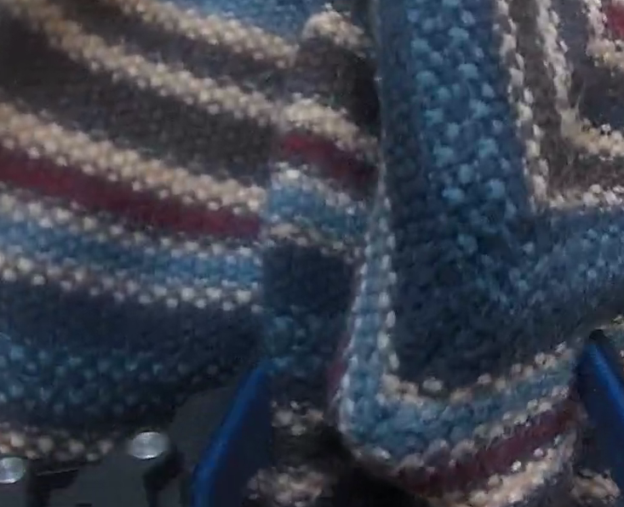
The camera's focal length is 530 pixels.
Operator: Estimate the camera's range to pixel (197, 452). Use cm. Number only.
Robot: 8
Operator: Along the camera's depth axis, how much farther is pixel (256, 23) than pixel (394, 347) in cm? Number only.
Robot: 4
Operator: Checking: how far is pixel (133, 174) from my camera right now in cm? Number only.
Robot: 12
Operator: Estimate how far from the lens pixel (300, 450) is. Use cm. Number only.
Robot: 11
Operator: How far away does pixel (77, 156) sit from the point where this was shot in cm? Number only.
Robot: 11
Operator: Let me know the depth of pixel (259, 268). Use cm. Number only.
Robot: 12
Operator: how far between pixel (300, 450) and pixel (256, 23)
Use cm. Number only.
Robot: 11
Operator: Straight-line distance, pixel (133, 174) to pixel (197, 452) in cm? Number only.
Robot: 7
